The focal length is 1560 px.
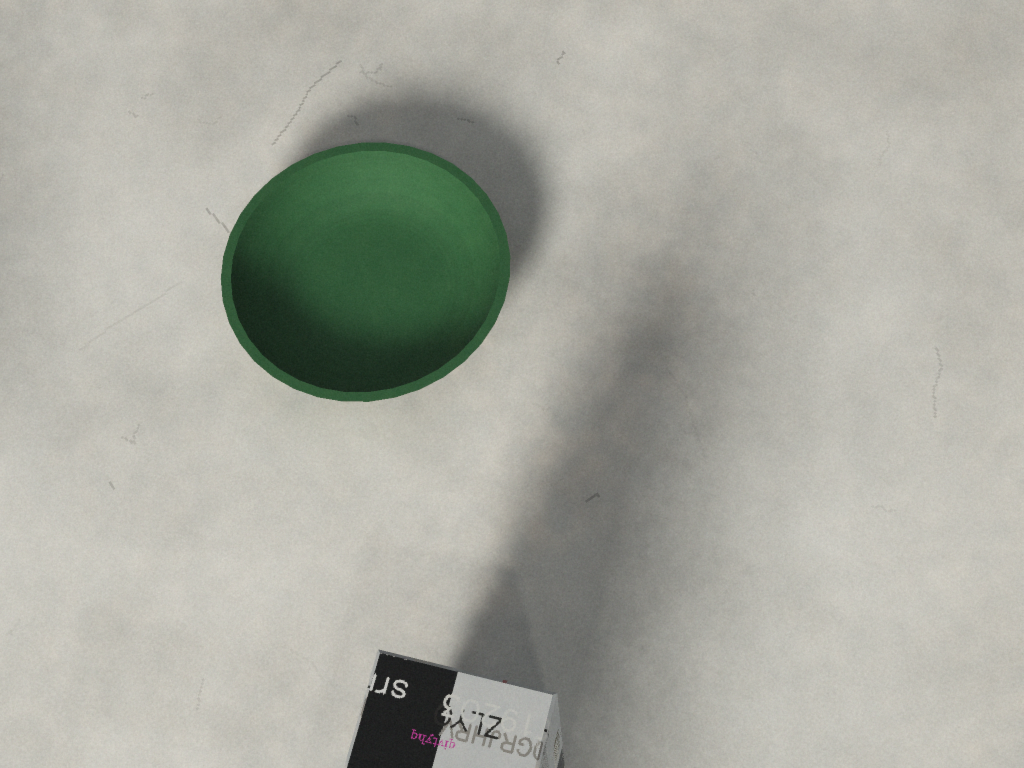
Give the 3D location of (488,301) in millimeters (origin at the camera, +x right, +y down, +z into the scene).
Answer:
(-7, -24, 459)

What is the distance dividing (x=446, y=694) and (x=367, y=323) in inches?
6.45

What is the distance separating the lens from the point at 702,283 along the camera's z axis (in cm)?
47.5

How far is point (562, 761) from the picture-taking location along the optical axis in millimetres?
406

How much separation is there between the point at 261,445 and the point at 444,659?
85 mm

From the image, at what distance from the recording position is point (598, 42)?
20.11 inches

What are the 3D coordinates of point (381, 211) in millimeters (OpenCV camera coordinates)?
(-41, -54, 484)

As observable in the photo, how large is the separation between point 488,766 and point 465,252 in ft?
0.624

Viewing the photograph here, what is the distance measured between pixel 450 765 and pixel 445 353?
0.158 m

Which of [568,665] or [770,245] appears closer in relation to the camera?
[568,665]

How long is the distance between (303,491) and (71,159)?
0.460 ft

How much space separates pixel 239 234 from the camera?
46.8 centimetres

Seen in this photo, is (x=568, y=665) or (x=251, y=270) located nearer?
(x=568, y=665)

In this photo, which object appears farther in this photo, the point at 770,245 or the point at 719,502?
the point at 770,245

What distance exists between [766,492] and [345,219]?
15.4 cm

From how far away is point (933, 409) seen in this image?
455 mm

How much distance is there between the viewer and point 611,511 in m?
0.448

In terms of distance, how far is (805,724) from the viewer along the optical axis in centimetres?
42.2

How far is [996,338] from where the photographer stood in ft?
1.520

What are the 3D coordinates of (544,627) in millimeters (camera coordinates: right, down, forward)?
(9, 68, 436)

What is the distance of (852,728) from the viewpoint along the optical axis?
0.421 meters
